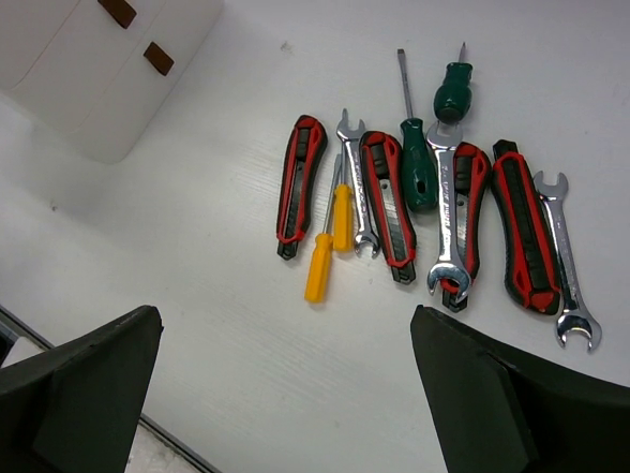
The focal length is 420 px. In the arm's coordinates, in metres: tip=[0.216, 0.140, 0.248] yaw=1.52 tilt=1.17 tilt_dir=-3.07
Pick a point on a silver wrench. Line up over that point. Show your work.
Silver wrench: pixel (576, 319)
Where the gripper would land: (367, 357)
Offset right in the picture ≈ 0.167 m
Offset up in the picture ≈ 0.026 m
Picture right, in the arm's axes = (cos(yaw), sin(yaw)) = (cos(1.52), sin(1.52)) = (0.051, 0.999)
Picture up, in the arm's axes = (-sin(yaw), cos(yaw)) = (-0.999, 0.051)
Move = offset right × picture right + offset up × picture up = 0.167 × (0.051, 0.999) + 0.026 × (-0.999, 0.051) = (-0.017, 0.168) m
New position = tip + move = (0.216, 0.140) + (-0.017, 0.168) = (0.199, 0.308) m
Distance to move = √((-0.017)² + 0.168²) = 0.169 m
Already lined up (within 0.02 m)? 0.169 ≥ 0.02, so no
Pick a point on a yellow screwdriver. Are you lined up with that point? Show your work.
Yellow screwdriver: pixel (321, 257)
Where the gripper would land: (367, 357)
Offset right in the picture ≈ -0.036 m
Offset up in the picture ≈ 0.092 m
Picture right, in the arm's axes = (cos(yaw), sin(yaw)) = (cos(1.52), sin(1.52)) = (0.051, 0.999)
Picture up, in the arm's axes = (-sin(yaw), cos(yaw)) = (-0.999, 0.051)
Move = offset right × picture right + offset up × picture up = -0.036 × (0.051, 0.999) + 0.092 × (-0.999, 0.051) = (-0.094, -0.031) m
New position = tip + move = (0.216, 0.140) + (-0.094, -0.031) = (0.122, 0.109) m
Distance to move = √((-0.094)² + (-0.031)²) = 0.099 m
Lined up (within 0.02 m)? 0.099 ≥ 0.02, so no
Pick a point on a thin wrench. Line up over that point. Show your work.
Thin wrench: pixel (349, 136)
Where the gripper would land: (367, 357)
Offset right in the picture ≈ -0.004 m
Offset up in the picture ≈ 0.221 m
Picture right, in the arm's axes = (cos(yaw), sin(yaw)) = (cos(1.52), sin(1.52)) = (0.051, 0.999)
Picture up, in the arm's axes = (-sin(yaw), cos(yaw)) = (-0.999, 0.051)
Move = offset right × picture right + offset up × picture up = -0.004 × (0.051, 0.999) + 0.221 × (-0.999, 0.051) = (-0.221, 0.007) m
New position = tip + move = (0.216, 0.140) + (-0.221, 0.007) = (-0.005, 0.147) m
Distance to move = √((-0.221)² + 0.007²) = 0.221 m
Already lined up (within 0.02 m)? 0.221 ≥ 0.02, so no
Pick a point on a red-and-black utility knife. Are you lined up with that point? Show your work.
Red-and-black utility knife: pixel (306, 145)
Where the gripper would land: (367, 357)
Offset right in the picture ≈ -0.048 m
Offset up in the picture ≈ 0.213 m
Picture right, in the arm's axes = (cos(yaw), sin(yaw)) = (cos(1.52), sin(1.52)) = (0.051, 0.999)
Picture up, in the arm's axes = (-sin(yaw), cos(yaw)) = (-0.999, 0.051)
Move = offset right × picture right + offset up × picture up = -0.048 × (0.051, 0.999) + 0.213 × (-0.999, 0.051) = (-0.215, -0.037) m
New position = tip + move = (0.216, 0.140) + (-0.215, -0.037) = (0.001, 0.103) m
Distance to move = √((-0.215)² + (-0.037)²) = 0.218 m
Lined up (within 0.02 m)? 0.218 ≥ 0.02, so no
